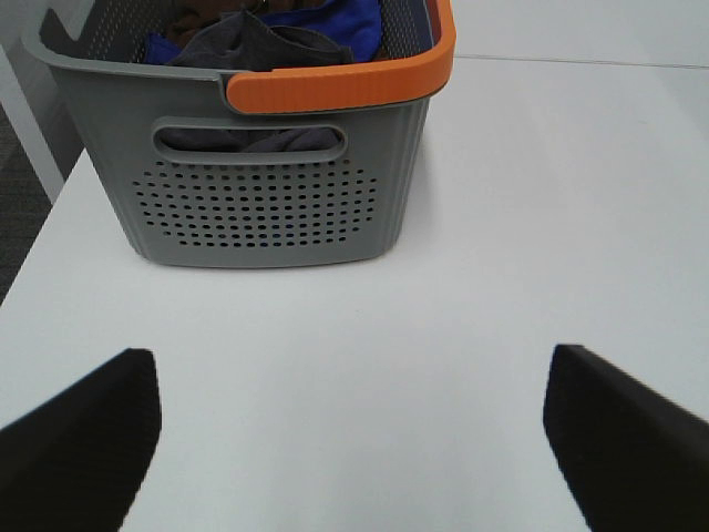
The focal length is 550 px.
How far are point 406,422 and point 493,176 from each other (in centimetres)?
28.1

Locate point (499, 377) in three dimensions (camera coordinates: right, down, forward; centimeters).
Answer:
(10.8, 9.9, 40.2)

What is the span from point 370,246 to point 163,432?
0.673 ft

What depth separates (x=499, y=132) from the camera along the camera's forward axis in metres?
0.604

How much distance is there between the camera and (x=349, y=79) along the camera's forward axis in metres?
0.314

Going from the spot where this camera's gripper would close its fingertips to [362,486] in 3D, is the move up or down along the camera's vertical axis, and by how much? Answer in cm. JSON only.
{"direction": "down", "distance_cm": 12.2}

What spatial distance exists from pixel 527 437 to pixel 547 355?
70 millimetres

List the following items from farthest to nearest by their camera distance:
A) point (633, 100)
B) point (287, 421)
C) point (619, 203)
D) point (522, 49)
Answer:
point (522, 49) → point (633, 100) → point (619, 203) → point (287, 421)

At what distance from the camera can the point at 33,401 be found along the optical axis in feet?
1.224

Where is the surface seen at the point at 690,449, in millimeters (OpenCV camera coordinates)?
(48, 29, 78)

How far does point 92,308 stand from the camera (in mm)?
425

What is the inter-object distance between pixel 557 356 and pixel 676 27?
866mm

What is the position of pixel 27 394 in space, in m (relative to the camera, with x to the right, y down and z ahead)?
(-0.222, 0.104, 0.376)

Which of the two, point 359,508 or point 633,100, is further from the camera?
point 633,100

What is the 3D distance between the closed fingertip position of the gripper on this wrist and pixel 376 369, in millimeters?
287

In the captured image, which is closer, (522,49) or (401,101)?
(401,101)

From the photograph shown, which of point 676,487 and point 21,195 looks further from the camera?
point 21,195

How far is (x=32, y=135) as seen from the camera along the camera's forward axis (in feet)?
1.835

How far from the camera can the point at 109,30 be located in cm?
46.1

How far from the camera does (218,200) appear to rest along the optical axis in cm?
38.6

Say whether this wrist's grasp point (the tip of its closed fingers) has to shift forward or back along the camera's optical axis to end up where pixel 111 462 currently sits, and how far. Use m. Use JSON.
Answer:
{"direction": "back", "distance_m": 0.023}

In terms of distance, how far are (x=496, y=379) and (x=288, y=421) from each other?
6.02 inches

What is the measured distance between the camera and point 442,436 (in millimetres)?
370

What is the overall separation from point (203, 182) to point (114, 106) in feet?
0.235

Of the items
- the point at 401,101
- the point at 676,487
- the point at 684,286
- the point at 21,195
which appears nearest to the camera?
the point at 676,487

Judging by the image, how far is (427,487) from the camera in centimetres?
34.7

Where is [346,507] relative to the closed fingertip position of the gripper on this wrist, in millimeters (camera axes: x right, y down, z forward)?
(-4, 131, 216)
